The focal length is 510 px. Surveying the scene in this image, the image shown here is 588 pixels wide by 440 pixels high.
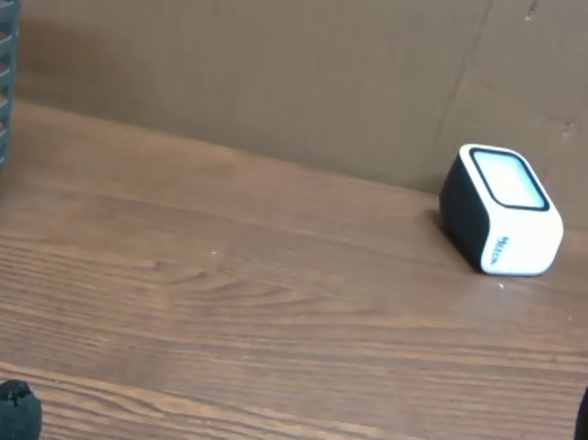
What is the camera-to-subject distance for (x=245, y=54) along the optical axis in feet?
1.897

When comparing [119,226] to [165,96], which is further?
[165,96]

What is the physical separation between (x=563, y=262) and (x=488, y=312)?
178mm

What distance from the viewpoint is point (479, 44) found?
1.819ft

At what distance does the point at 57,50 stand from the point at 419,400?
0.541m

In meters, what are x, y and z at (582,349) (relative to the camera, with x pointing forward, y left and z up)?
(0.420, -0.242, -0.109)

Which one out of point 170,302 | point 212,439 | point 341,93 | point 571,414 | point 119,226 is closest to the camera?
point 571,414

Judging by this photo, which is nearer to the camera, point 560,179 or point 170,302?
point 170,302

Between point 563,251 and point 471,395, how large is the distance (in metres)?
0.313

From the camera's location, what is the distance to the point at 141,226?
0.434m

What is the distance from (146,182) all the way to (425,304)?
286 millimetres

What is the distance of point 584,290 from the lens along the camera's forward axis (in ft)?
1.672

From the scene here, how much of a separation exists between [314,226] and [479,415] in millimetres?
233

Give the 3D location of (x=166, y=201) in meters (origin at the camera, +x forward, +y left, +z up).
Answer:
(0.476, 0.118, 0.017)

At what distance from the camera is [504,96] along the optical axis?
1.901 ft

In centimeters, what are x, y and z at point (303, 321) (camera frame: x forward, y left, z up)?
(37.4, -0.7, -7.5)

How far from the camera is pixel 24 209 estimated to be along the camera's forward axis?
1.364 ft

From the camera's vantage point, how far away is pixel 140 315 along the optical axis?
13.44 inches

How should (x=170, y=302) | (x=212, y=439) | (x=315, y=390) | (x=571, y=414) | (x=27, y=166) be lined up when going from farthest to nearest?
(x=27, y=166), (x=170, y=302), (x=315, y=390), (x=212, y=439), (x=571, y=414)

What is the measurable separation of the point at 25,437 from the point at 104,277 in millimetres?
289

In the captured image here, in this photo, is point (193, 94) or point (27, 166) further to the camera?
point (193, 94)

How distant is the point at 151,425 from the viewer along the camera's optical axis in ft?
0.897

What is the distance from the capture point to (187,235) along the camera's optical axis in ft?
1.427
